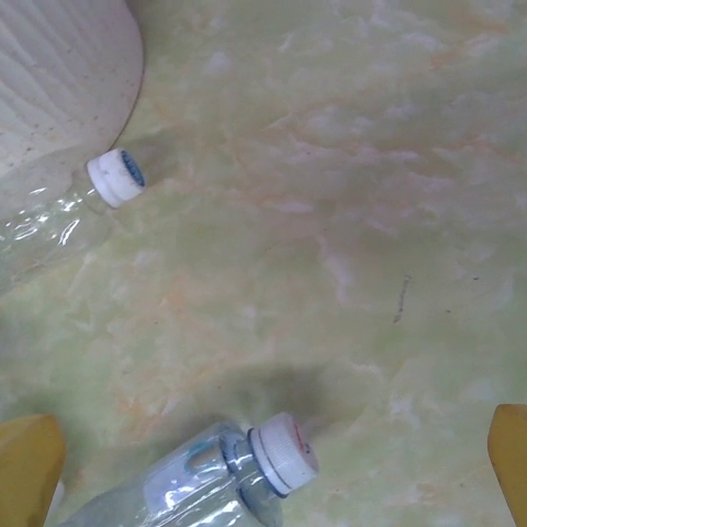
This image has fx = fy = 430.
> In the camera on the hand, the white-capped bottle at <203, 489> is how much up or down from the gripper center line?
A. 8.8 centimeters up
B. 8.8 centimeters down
B
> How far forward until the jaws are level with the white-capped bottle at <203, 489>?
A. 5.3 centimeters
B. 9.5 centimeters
A
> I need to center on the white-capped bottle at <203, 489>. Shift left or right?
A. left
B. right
A
